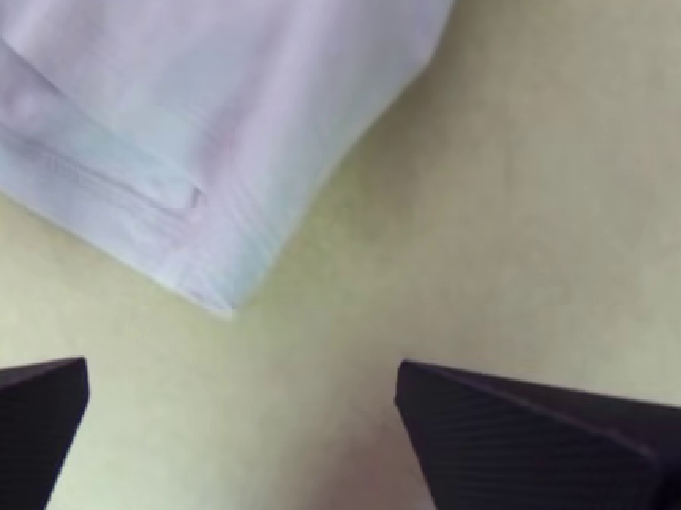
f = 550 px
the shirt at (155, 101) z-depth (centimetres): 13
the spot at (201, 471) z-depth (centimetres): 16
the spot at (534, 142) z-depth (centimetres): 17
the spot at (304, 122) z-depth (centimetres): 14
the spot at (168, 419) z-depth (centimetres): 15
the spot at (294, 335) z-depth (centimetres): 16
